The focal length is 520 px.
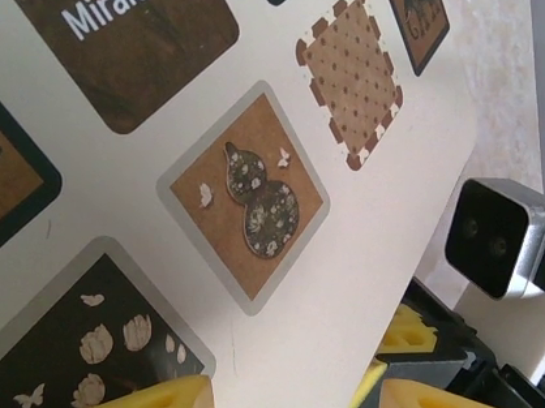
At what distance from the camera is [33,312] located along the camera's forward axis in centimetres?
7.8

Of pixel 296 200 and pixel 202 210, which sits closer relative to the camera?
pixel 202 210

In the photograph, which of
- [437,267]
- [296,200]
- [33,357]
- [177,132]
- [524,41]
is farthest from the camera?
[524,41]

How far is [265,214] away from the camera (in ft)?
0.381

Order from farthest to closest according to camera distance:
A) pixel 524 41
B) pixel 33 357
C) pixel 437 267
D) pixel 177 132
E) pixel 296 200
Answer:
pixel 524 41 → pixel 437 267 → pixel 296 200 → pixel 177 132 → pixel 33 357

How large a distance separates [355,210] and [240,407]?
2.40 inches

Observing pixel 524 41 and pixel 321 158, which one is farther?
pixel 524 41

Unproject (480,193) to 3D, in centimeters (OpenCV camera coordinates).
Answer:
(8.8, -0.4, 21.3)

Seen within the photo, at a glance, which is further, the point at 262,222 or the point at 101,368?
the point at 262,222

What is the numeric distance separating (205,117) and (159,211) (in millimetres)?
22

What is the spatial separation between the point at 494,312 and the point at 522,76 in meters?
0.392

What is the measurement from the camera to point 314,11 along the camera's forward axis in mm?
130

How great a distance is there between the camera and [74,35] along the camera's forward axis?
3.31 inches

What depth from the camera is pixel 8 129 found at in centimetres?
7.6

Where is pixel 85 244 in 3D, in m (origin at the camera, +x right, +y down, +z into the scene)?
(-0.031, 0.007, 0.085)

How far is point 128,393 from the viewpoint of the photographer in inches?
3.56

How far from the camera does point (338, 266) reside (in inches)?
5.37

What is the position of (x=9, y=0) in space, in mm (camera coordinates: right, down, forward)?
(-39, -30, 77)

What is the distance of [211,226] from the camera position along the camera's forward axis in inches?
4.13

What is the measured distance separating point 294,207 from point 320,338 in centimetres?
3.5

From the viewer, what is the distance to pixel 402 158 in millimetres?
161

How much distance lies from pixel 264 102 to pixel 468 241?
140 mm
